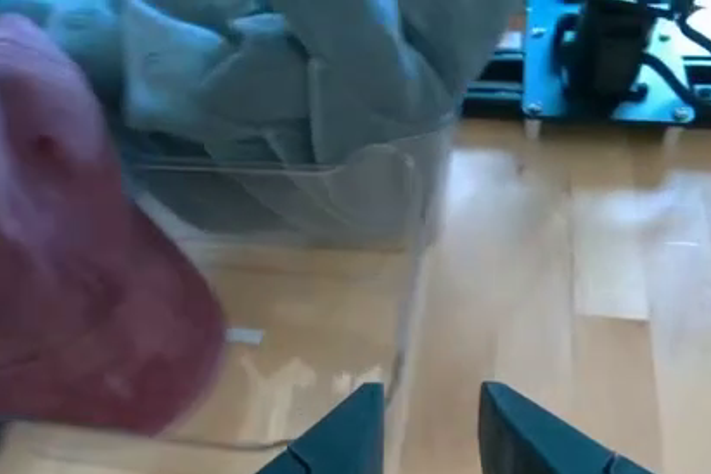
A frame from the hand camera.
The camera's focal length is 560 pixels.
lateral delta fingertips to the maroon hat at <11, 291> 0.169 metres to the left
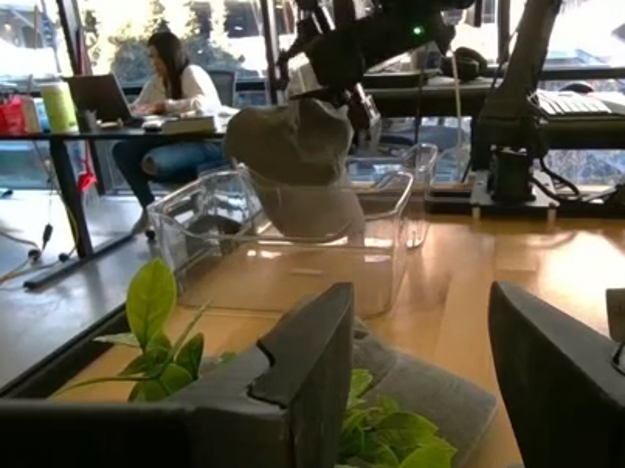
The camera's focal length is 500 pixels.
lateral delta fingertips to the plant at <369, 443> 0.015 metres to the left
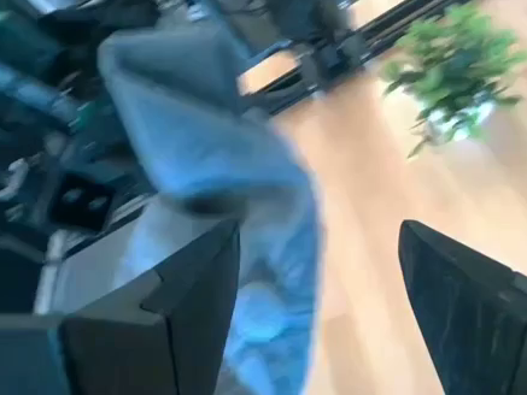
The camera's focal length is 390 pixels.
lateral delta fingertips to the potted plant 0.184 metres to the right
